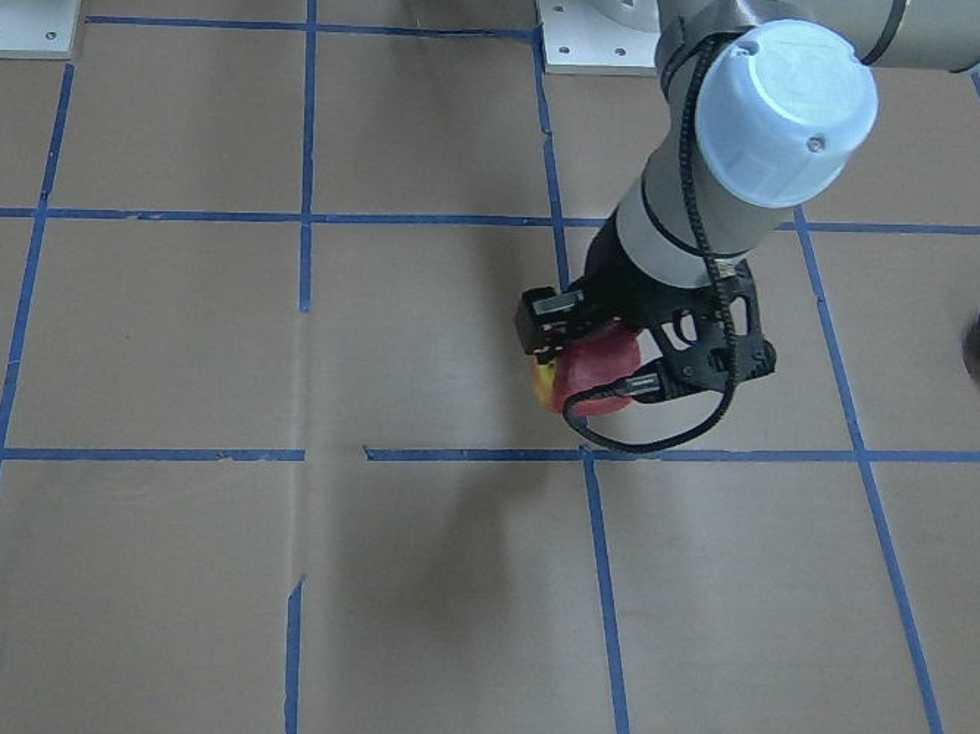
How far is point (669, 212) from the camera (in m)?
0.534
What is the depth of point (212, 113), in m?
1.029
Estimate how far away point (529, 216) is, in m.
0.987
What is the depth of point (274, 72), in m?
1.051
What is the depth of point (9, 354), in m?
0.890
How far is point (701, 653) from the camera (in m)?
0.788
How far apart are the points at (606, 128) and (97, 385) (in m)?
0.558
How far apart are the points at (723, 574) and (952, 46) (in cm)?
45.3
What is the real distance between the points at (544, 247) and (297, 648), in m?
0.429
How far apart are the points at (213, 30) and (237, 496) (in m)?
0.519
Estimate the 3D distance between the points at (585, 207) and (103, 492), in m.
0.514
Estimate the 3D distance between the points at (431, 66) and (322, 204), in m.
0.212
